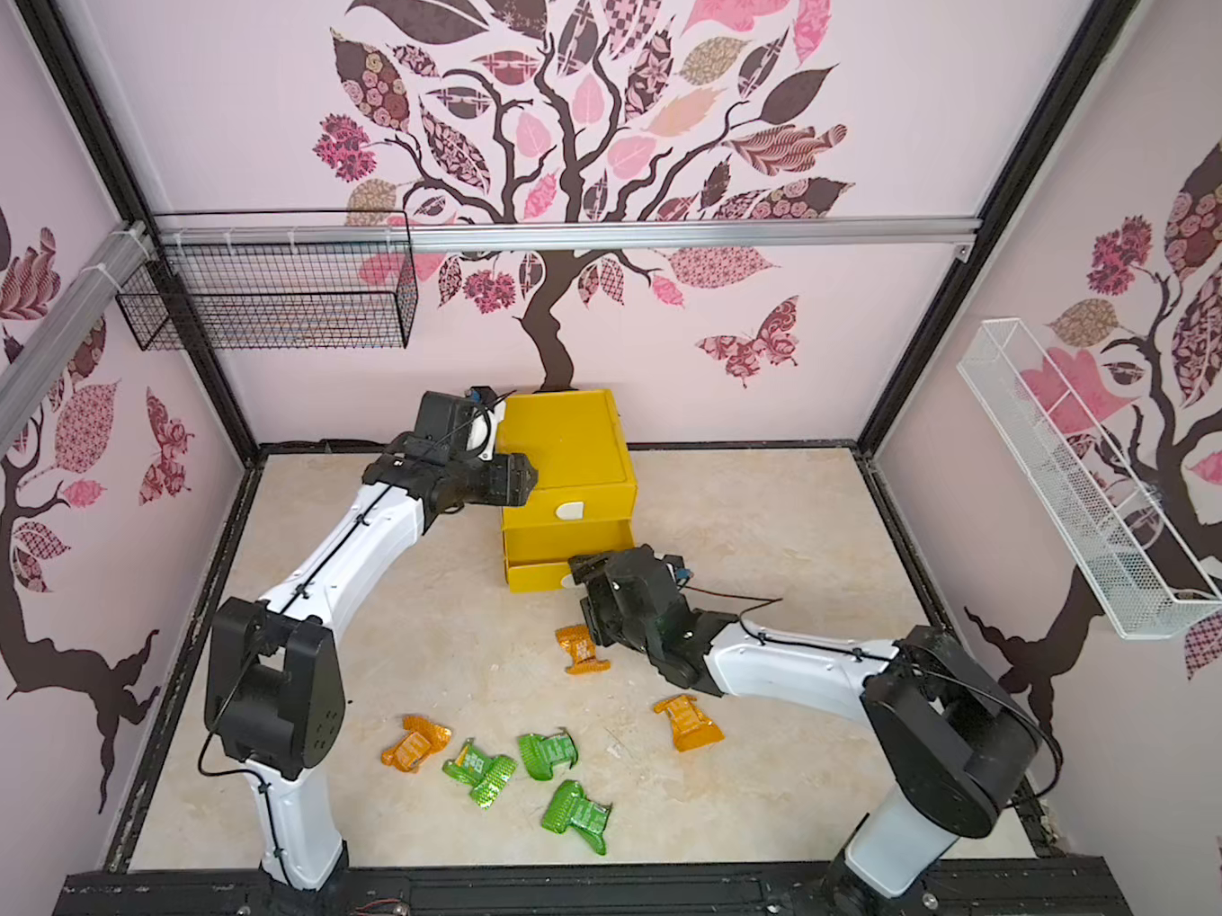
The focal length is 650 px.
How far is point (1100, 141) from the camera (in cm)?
80.7
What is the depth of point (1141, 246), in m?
0.720
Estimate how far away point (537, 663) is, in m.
0.958
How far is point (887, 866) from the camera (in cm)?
60.8
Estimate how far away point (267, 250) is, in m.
0.934
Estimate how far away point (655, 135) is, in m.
0.870
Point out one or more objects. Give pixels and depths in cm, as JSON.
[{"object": "black wire basket", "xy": [204, 281], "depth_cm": 107.0}, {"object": "white wire basket", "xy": [1113, 537], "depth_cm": 76.2}]
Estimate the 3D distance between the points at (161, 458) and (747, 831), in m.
0.978
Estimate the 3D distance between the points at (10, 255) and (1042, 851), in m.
1.388
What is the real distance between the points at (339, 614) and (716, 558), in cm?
70.7
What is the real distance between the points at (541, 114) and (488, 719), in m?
0.815
